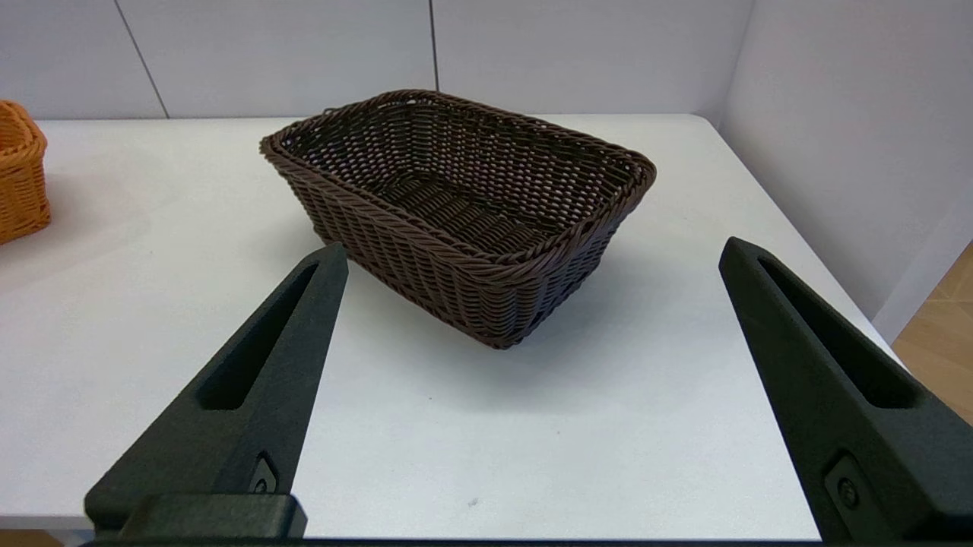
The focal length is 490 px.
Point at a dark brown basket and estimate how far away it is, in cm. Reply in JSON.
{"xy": [464, 206], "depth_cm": 50.2}
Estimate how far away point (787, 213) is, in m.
0.535
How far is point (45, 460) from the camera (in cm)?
30.1
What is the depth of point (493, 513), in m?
0.267
